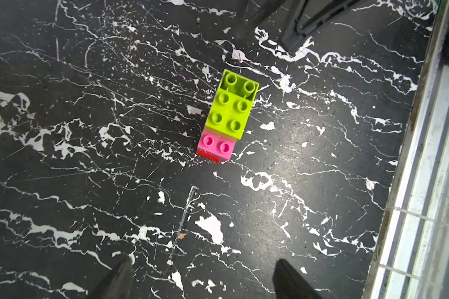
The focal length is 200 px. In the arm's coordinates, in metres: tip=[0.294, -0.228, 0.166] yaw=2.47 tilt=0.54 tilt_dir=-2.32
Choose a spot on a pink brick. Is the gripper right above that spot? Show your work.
Pink brick: pixel (215, 144)
Where the gripper would land: (198, 211)
Offset right in the picture ≈ 0.014 m
Offset up in the picture ≈ 0.070 m
Picture right, in the arm's axes = (cos(yaw), sin(yaw)) = (cos(2.47), sin(2.47)) = (-0.783, 0.622)
Picture up, in the arm's axes = (-sin(yaw), cos(yaw)) = (-0.622, -0.783)
Move = offset right × picture right + offset up × picture up = 0.014 × (-0.783, 0.622) + 0.070 × (-0.622, -0.783) = (-0.055, -0.046) m
Target = tip + move = (0.294, -0.228) + (-0.055, -0.046) = (0.239, -0.274) m
Distance to move = √((-0.055)² + (-0.046)²) = 0.072 m
Lined up (within 0.02 m)? 0.072 ≥ 0.02, so no
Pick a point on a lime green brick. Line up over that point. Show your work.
Lime green brick: pixel (236, 91)
Where the gripper would land: (198, 211)
Offset right in the picture ≈ 0.030 m
Offset up in the picture ≈ 0.111 m
Picture right, in the arm's axes = (cos(yaw), sin(yaw)) = (cos(2.47), sin(2.47)) = (-0.783, 0.622)
Picture up, in the arm's axes = (-sin(yaw), cos(yaw)) = (-0.622, -0.783)
Move = offset right × picture right + offset up × picture up = 0.030 × (-0.783, 0.622) + 0.111 × (-0.622, -0.783) = (-0.093, -0.068) m
Target = tip + move = (0.294, -0.228) + (-0.093, -0.068) = (0.201, -0.296) m
Distance to move = √((-0.093)² + (-0.068)²) = 0.115 m
Lined up before the move (within 0.02 m)? 0.115 ≥ 0.02, so no
